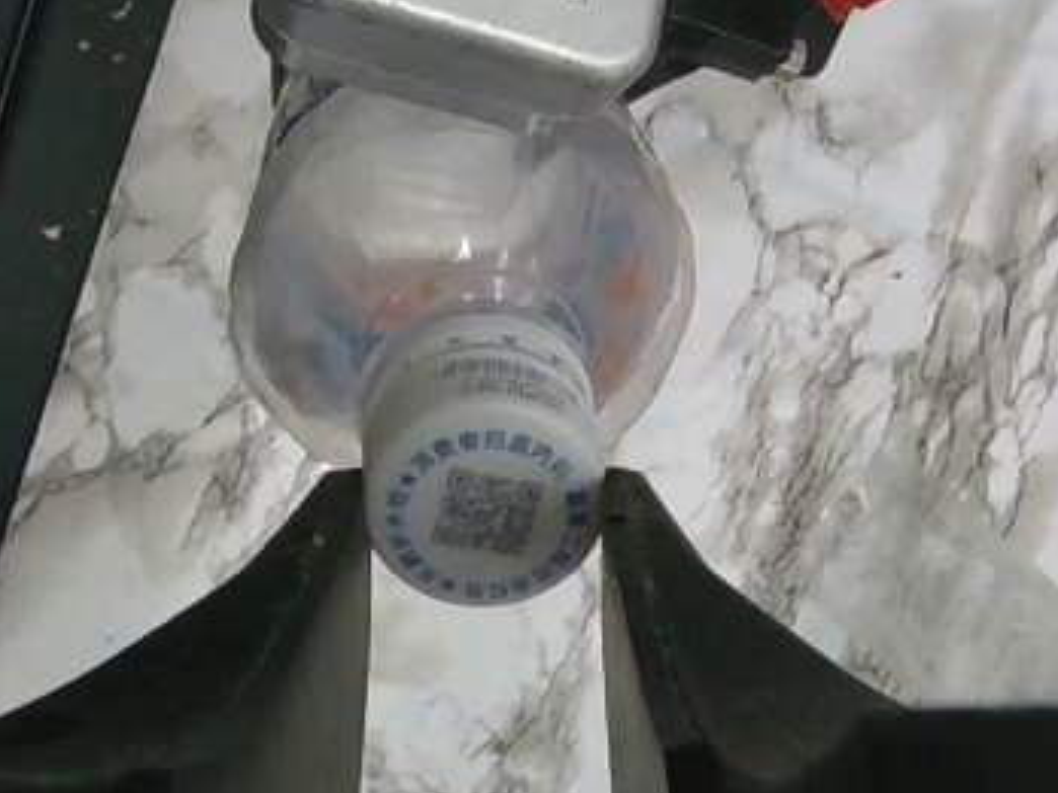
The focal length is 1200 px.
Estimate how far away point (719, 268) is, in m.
0.403
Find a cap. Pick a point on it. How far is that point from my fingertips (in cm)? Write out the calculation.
Where the fingertips would meet: at (491, 495), depth ≈ 14.9 cm
Cap: at (481, 445), depth ≈ 13.3 cm
Forward = object depth - fingertip depth = 13.3 - 14.9 = -1.6 cm
Right of the fingertips ≈ 0.0 cm
Down from the fingertips ≈ -0.8 cm
Distance = sqrt(forward^2 + right^2 + down^2) = sqrt((-1.6)^2 + 0.0^2 + (-0.8)^2) = 1.8 cm
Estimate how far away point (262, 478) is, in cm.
39.4
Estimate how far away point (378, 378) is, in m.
0.149
